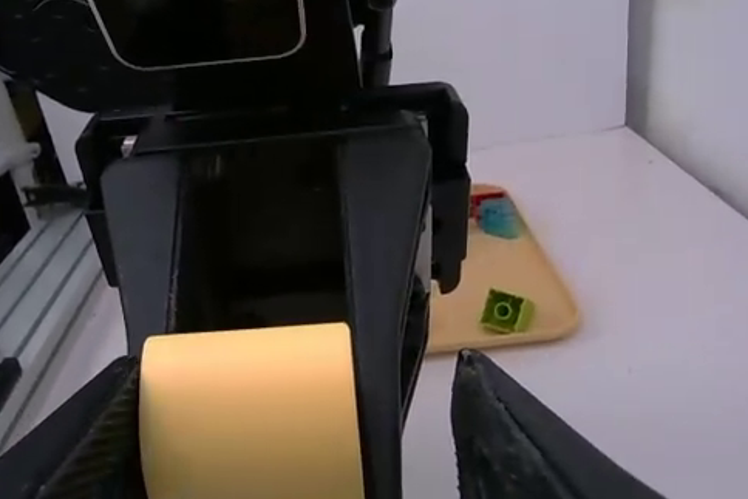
Does a 80 millimetres opening suffice to grasp the green square block at x=507, y=312 across its width?

Yes

Could you check which is nearer to the camera, the green square block at x=507, y=312 or the yellow block at x=248, y=411?

The yellow block

How far is the green square block at x=507, y=312 to the yellow block at x=248, y=411? A rough figure will do. Write numbers in words.

Four hundred sixty-seven millimetres

